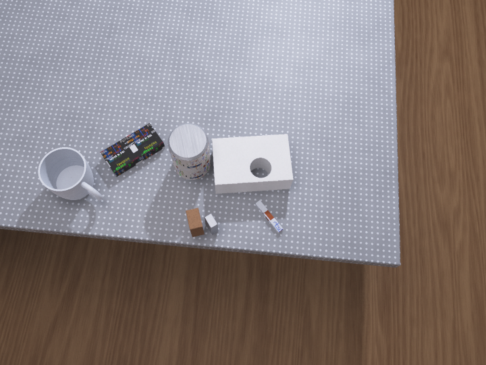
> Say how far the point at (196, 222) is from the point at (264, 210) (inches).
5.7
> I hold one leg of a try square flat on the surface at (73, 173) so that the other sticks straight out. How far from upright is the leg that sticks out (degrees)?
0
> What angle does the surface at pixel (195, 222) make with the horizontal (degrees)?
0
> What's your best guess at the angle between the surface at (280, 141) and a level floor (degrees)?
0
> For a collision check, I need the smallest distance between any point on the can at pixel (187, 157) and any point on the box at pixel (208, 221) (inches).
3.5
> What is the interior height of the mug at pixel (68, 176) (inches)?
2.7
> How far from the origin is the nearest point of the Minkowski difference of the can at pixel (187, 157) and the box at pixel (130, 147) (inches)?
1.2
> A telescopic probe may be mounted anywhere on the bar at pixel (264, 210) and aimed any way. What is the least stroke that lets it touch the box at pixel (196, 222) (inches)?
4.3
